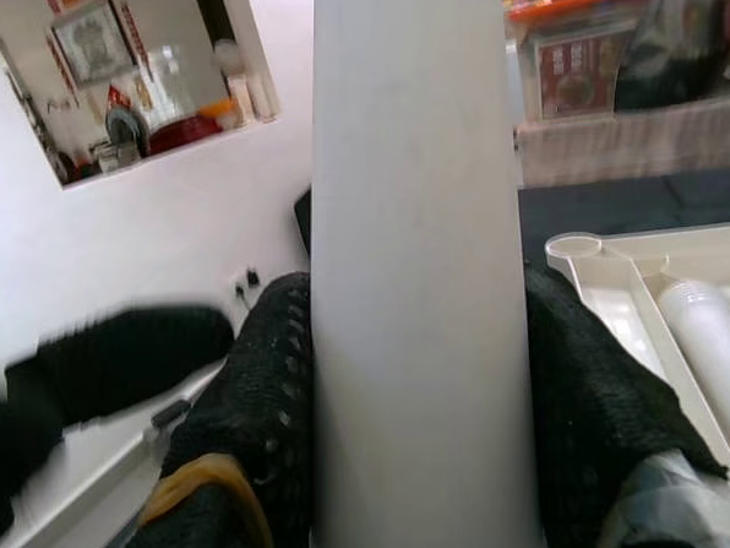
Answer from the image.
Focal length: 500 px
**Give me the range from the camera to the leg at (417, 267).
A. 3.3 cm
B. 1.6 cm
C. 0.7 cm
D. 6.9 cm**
D.

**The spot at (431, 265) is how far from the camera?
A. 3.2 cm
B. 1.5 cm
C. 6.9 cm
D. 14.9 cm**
C.

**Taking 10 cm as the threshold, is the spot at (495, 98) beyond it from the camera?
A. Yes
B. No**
B.

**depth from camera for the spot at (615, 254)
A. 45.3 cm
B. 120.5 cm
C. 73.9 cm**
A.

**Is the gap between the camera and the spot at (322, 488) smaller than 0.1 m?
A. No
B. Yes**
B.

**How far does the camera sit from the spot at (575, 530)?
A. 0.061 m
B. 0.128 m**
A.

